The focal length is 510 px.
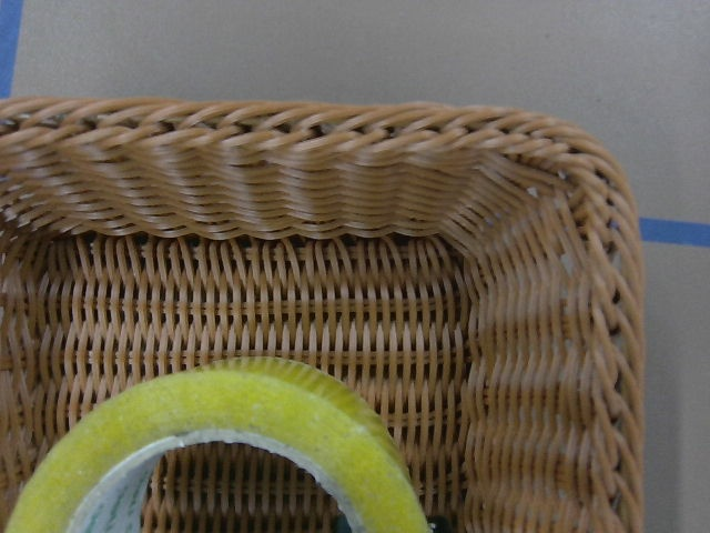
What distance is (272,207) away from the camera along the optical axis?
18.7 cm

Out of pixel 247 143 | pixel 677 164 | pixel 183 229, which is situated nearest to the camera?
pixel 247 143

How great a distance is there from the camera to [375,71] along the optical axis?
22.9 centimetres

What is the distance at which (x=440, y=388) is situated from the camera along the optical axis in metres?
0.200

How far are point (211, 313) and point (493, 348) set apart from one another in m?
0.109

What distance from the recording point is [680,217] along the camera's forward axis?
22.5 cm

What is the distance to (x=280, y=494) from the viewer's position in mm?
196

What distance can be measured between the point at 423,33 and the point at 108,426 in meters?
0.200

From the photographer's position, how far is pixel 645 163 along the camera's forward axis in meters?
0.227

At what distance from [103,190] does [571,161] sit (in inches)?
6.16

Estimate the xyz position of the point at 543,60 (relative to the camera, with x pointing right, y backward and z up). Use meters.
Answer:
(0.084, -0.231, 0.093)

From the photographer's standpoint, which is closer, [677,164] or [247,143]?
[247,143]

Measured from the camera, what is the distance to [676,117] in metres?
0.229

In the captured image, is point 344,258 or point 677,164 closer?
point 344,258

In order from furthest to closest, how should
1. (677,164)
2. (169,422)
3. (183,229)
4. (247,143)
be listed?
(677,164), (183,229), (247,143), (169,422)

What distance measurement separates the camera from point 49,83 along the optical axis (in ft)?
0.747

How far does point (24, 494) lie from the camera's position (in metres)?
0.139

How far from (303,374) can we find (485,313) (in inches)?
3.26

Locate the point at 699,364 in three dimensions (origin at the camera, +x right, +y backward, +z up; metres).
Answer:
(0.148, -0.221, -0.041)

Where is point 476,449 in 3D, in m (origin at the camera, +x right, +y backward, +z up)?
(0.045, -0.192, -0.067)

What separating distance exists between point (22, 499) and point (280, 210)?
11.7 centimetres

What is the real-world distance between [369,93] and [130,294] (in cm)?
13.2

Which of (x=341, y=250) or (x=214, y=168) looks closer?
(x=214, y=168)
